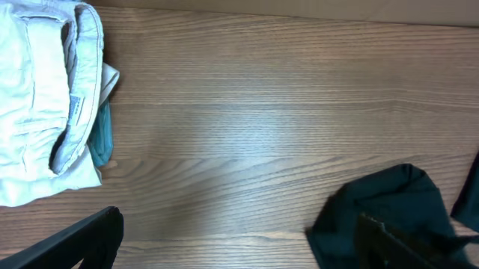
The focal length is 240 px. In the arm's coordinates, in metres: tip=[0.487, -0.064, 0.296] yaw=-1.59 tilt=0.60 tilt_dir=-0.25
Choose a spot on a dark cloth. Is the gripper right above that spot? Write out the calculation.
Dark cloth: at (394, 194)
Where the gripper would land: (210, 179)
Error right in the picture ≈ 0.319 m
Error up in the picture ≈ -0.025 m
Picture right, in the arm's axes = (cos(yaw), sin(yaw)) = (cos(-1.59), sin(-1.59)) = (-0.019, -1.000)
Picture up, in the arm's axes = (-sin(yaw), cos(yaw)) = (1.000, -0.019)
Move = error right × picture right + error up × picture up = 0.319 × (-0.019, -1.000) + (-0.025) × (1.000, -0.019) = (-0.031, -0.319) m
Goal = tip + move = (0.487, -0.064) + (-0.031, -0.319) = (0.456, -0.383) m
Distance to move = √((-0.031)² + (-0.319)²) = 0.321 m
Lined up (within 0.02 m)? 0.321 ≥ 0.02, so no
